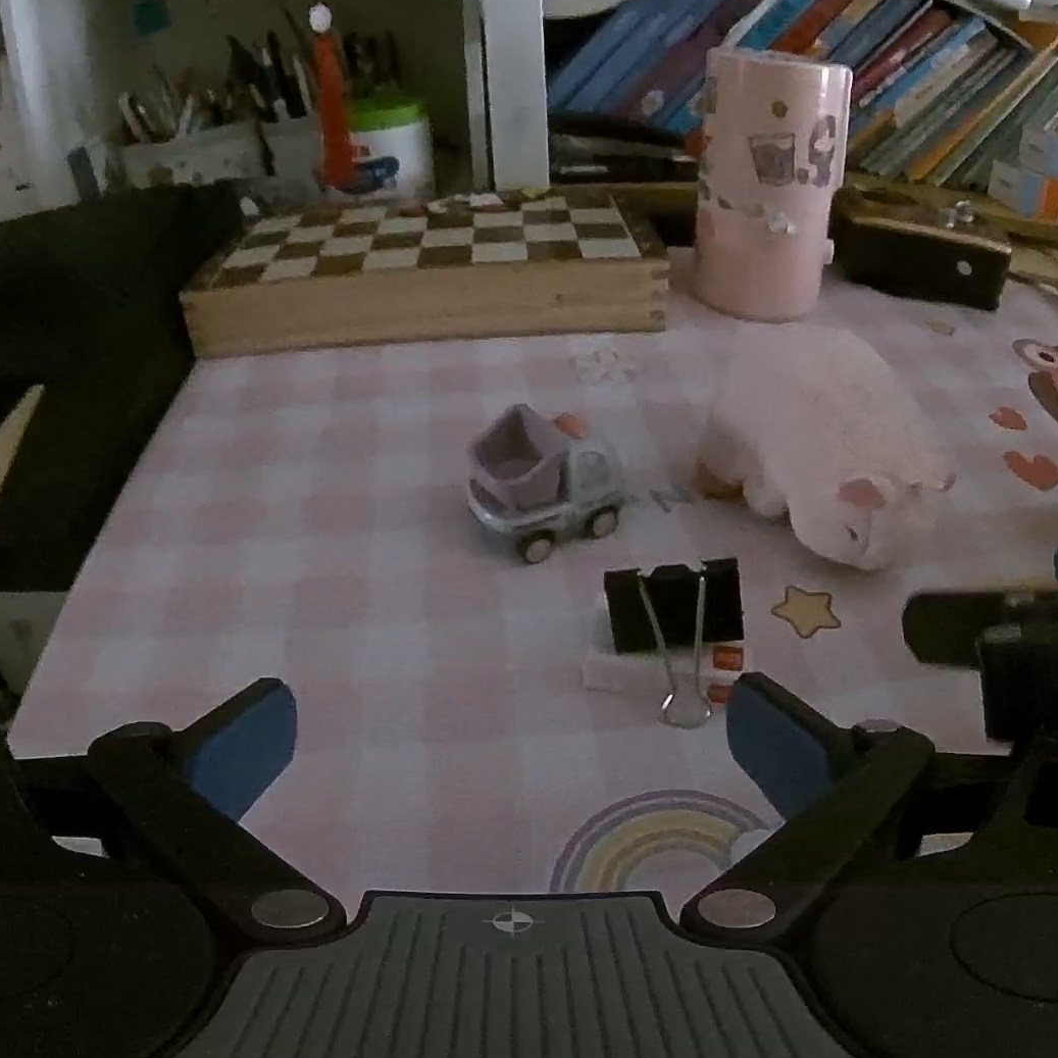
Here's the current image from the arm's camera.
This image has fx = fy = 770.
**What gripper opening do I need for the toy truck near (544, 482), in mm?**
It's about 61 millimeters across.

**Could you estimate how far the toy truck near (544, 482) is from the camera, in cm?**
27.6 centimeters from the camera.

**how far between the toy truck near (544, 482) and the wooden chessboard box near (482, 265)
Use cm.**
It's about 17.9 centimeters.

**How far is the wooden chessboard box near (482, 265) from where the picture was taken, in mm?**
The depth is 404 millimeters.

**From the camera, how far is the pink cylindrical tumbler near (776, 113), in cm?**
The pink cylindrical tumbler near (776, 113) sits about 36.5 centimeters away.

